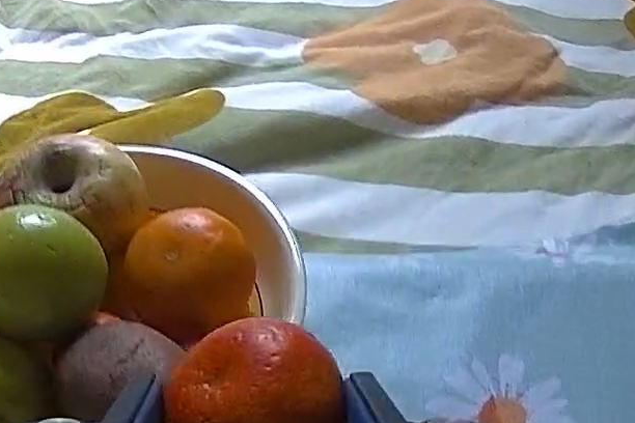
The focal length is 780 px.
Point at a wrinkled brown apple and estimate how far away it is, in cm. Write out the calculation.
Position in the image: (79, 175)
Edges: (13, 159), (148, 214)
Span in the image = sqrt((148 - 13)^2 + (214 - 159)^2) = 146 px
Actual span ≈ 6.9 cm
Depth = focal length * actual span / span in the image = 780 * 6.9 / 146 = 36.9 cm
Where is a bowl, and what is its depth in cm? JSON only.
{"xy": [176, 180], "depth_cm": 39.3}
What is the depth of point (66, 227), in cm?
29.8
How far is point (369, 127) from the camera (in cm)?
73.3
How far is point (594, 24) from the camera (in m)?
0.867
